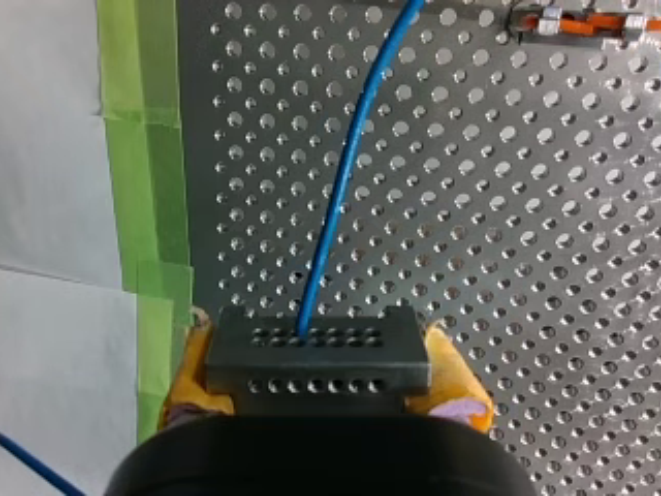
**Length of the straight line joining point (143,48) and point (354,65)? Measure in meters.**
0.126 meters

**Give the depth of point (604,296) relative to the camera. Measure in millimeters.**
382 millimeters

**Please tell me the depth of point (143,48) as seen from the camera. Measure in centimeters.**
37.0 centimeters

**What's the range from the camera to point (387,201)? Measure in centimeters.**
38.0 centimeters

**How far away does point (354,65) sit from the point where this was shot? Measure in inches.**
14.0 inches

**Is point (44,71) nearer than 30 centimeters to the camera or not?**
No

